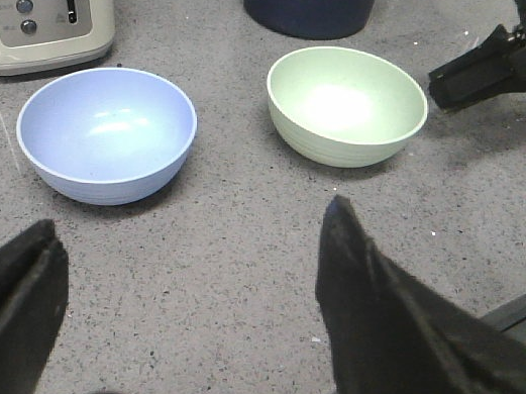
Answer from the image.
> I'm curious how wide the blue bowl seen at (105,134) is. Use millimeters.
Approximately 128 millimeters.
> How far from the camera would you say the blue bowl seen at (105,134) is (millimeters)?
Approximately 429 millimeters.
